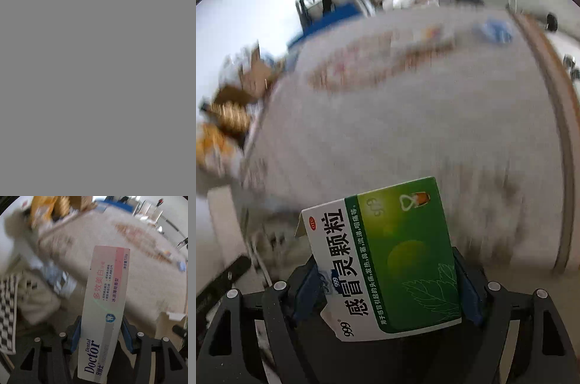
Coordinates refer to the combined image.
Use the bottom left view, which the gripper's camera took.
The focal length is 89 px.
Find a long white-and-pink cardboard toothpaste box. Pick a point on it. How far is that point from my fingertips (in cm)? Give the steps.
Where the fingertips would meet: pixel (100, 317), depth ~ 13.1 cm
Long white-and-pink cardboard toothpaste box: pixel (104, 312), depth ~ 9.6 cm
Ahead = object depth - fingertip depth = 9.6 - 13.1 = -3.5 cm
Right of the fingertips ~ 0.4 cm
Down from the fingertips ~ -1.5 cm
Total distance = sqrt(ahead**2 + right**2 + down**2) = sqrt((-3.5)**2 + 0.4**2 + (-1.5)**2) = 3.8 cm
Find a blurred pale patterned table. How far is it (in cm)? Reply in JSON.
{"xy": [143, 285], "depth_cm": 30.6}
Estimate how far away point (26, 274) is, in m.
0.500
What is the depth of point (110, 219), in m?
0.407
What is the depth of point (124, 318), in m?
0.098
